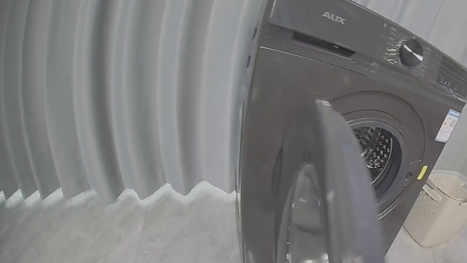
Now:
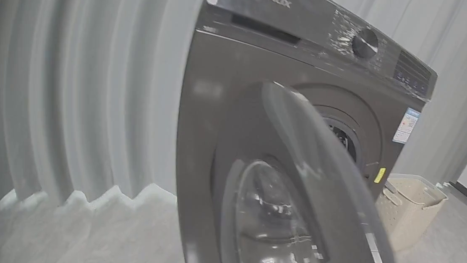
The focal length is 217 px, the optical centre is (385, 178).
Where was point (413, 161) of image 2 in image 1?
[452, 157]
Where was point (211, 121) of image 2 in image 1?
[275, 127]
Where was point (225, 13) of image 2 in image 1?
[287, 31]
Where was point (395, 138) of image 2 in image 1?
[437, 138]
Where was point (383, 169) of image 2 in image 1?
[425, 166]
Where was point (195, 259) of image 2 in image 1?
[251, 249]
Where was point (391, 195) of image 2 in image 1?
[431, 191]
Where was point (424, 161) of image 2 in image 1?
[461, 157]
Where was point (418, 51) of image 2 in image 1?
[453, 49]
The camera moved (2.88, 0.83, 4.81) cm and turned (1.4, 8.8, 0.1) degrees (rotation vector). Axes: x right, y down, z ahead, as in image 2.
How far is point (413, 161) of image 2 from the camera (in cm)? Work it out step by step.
Match in image 1: (452, 157)
Lens distortion: small
With the camera's turn undone = (452, 157) rotated by (-1.4, -8.8, -0.1) degrees = (417, 163)
Shift in x = 417 - 413 = 4 px, too small to triangulate
Estimated depth ≈ 183.5 cm
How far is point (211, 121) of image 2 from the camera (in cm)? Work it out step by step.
Match in image 1: (275, 127)
Lens distortion: too large to triangulate
Estimated depth ≈ 30.8 cm
